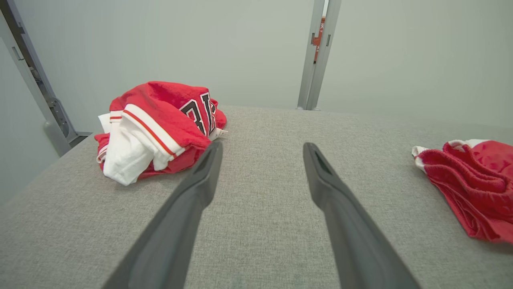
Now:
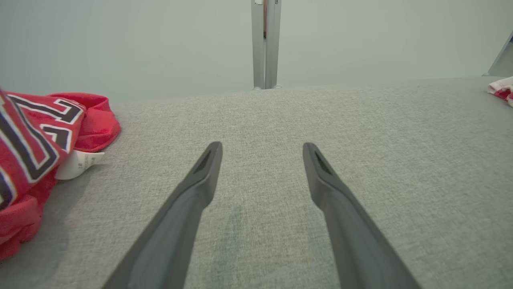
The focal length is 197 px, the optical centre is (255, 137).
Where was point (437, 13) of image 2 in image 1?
[470, 65]
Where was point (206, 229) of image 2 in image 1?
[283, 173]
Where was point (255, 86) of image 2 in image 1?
[298, 106]
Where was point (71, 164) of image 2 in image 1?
[213, 134]
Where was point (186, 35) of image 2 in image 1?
[254, 60]
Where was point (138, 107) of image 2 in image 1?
[230, 110]
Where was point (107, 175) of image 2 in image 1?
[227, 143]
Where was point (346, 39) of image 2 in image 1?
[382, 78]
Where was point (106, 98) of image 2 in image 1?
[216, 102]
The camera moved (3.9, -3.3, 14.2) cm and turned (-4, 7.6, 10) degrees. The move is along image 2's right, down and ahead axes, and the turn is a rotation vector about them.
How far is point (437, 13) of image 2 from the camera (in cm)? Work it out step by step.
Same point in image 1: (470, 65)
Lens distortion: too large to triangulate
Estimated depth ≈ 59.2 cm
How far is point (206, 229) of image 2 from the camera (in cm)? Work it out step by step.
Same point in image 1: (283, 173)
Lens distortion: small
Without the rotation = (283, 173) rotated by (4, -7.6, -10) degrees = (261, 156)
Parallax in y = 156 − 229 = -73 px
Pixels from centre = 156 − 137 = 19 px
Depth = (focal length × move down − pixels from centre × move ahead) ÷ parallax = (197 × (-3.3) − 19 × 14.2) ÷ (-73) = (-650.1 − 269.8) ÷ (-73) = -919.9 ÷ (-73) = 12.6 cm
